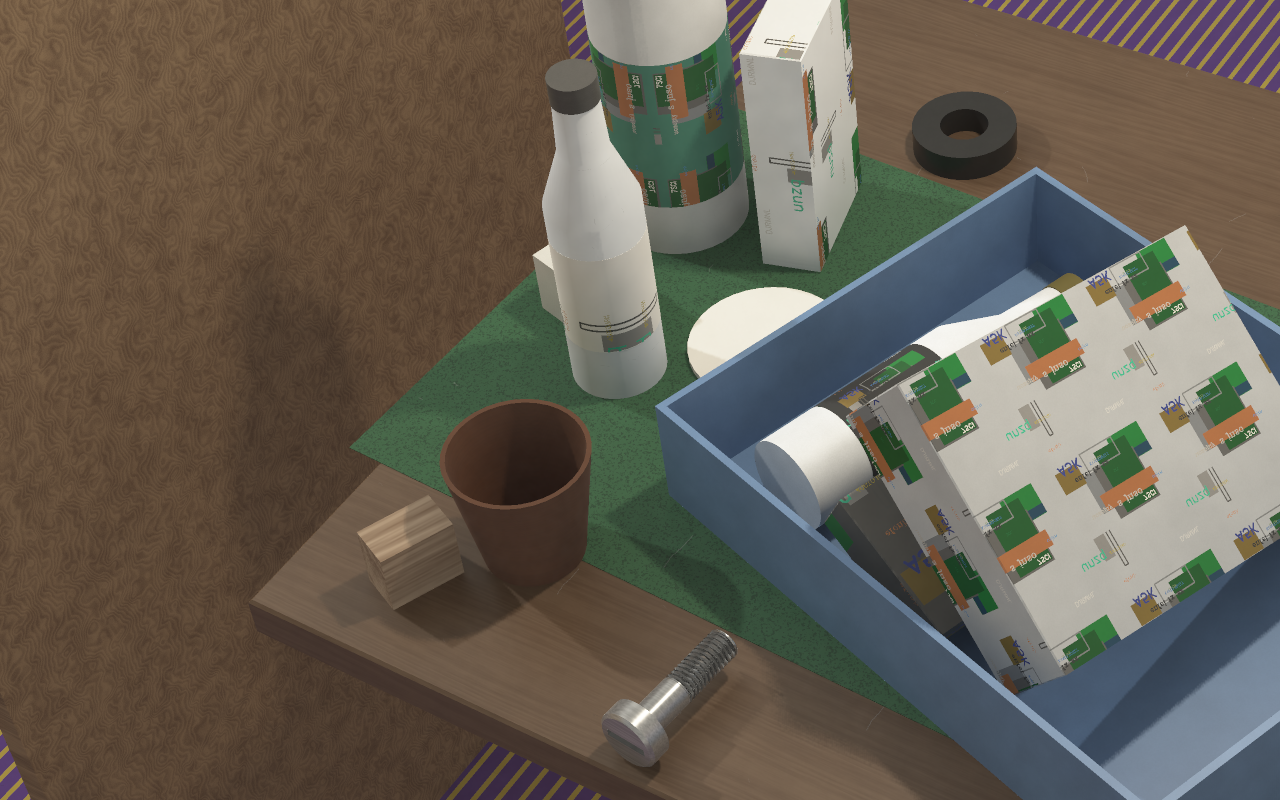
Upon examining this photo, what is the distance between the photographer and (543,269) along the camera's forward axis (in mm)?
1774

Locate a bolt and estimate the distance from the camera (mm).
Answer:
(665, 702), 1528 mm

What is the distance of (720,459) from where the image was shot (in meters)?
1.586

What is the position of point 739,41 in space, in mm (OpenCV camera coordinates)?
(116, -418, 3270)

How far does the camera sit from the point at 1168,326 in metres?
1.532

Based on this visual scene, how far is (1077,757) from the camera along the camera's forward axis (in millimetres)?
1409

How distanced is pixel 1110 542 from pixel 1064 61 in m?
0.543

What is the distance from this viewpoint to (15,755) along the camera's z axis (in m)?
2.014

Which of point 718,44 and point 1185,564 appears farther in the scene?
point 718,44

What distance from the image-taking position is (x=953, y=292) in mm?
1740

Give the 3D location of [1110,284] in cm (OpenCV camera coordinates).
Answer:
(25.6, -6.3, 152.5)

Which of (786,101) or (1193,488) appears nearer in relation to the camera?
(1193,488)

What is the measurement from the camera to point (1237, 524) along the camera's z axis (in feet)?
4.962

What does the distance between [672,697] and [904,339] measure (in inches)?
12.61

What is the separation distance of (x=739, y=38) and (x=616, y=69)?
5.125ft

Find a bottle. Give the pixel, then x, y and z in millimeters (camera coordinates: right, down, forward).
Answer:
[599, 245], at (-24, -91, 1650)

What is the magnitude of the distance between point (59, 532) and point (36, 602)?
5.2 centimetres

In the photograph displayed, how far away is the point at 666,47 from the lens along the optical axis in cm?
171.1

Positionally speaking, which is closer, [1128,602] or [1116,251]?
[1128,602]
